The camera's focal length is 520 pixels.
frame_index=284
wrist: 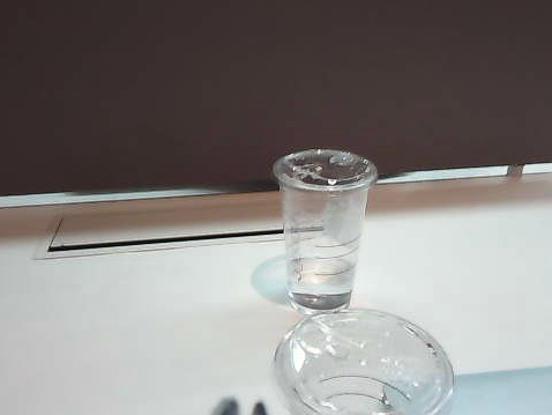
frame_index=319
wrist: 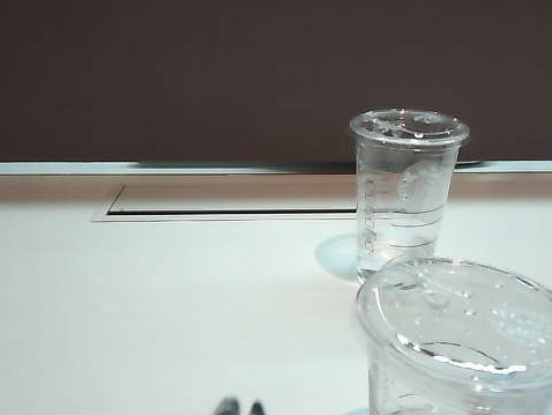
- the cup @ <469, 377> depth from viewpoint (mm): 191
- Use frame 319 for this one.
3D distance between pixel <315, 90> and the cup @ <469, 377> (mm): 525
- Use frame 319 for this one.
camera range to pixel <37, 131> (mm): 682
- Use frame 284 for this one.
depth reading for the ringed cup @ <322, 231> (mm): 484
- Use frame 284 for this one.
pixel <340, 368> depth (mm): 275
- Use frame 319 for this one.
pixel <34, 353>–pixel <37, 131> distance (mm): 379
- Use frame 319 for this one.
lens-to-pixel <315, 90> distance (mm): 671
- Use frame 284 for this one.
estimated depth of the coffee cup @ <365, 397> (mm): 260
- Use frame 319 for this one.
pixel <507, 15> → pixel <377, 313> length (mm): 558
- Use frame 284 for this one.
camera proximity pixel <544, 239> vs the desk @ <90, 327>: desk @ <90, 327>
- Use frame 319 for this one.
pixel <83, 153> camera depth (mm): 699
